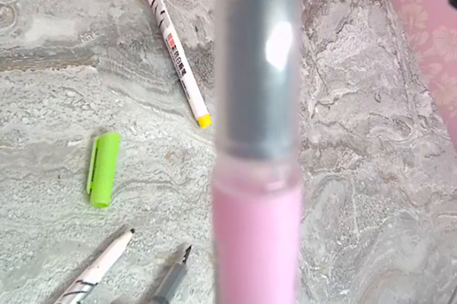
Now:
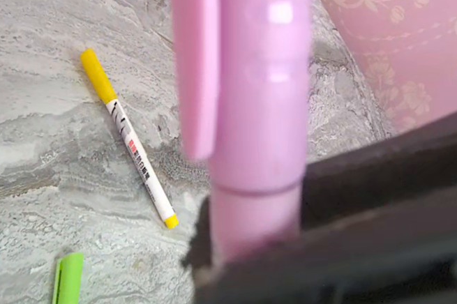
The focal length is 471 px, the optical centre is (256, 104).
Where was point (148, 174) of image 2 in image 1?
[185, 71]
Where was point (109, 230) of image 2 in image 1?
[143, 119]
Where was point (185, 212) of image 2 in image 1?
[217, 115]
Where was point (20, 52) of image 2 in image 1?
out of view
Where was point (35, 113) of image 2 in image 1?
out of view
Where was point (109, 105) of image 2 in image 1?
out of view
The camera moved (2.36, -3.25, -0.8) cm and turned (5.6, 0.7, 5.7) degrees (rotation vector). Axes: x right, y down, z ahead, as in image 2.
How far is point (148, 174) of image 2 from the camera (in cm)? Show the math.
In image 1: (185, 71)
Lens distortion: small, but non-square pixels can throw off triangulation
Estimated depth ≈ 34.9 cm
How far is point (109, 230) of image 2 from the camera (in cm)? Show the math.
In image 1: (143, 119)
Lens distortion: small, but non-square pixels can throw off triangulation
Estimated depth ≈ 32.1 cm
